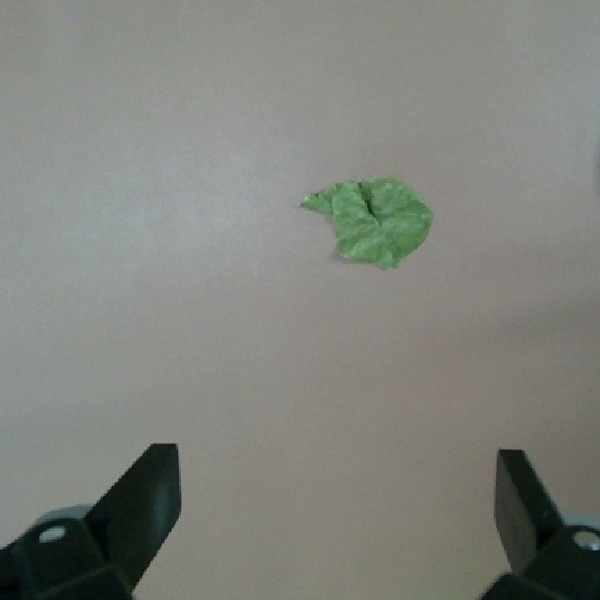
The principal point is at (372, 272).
Give the position of the lettuce in the camera frame (x right, y down, z forward), in centimeters.
Answer:
-0.1, -5.8, 60.7
